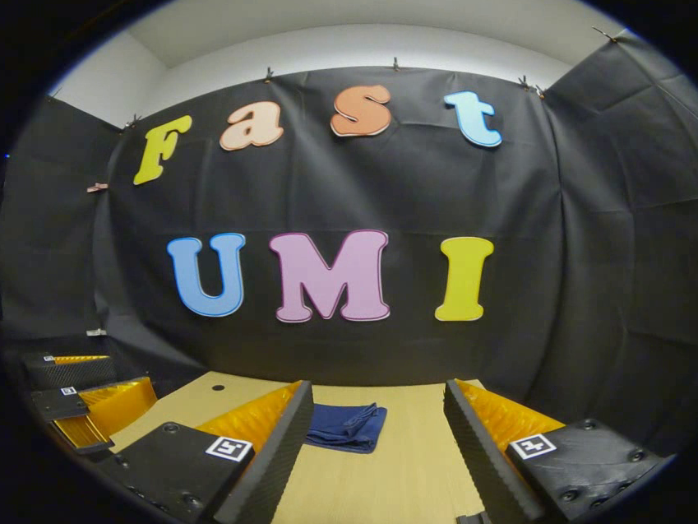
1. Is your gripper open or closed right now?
It's open
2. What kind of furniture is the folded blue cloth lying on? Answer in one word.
Table
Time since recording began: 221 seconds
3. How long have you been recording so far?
221 seconds
4. Does the spot at pixel (508,194) appear deeper in the image than the jeans located at (344,426)? Reply YES or NO.
YES
5. Tell me how far into the scene the spot at pixel (168,165) sits, measured from the camera.
0.826 meters
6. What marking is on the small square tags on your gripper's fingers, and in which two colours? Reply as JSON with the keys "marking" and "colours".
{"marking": "square fiducial marker", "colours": ["black", "white"]}
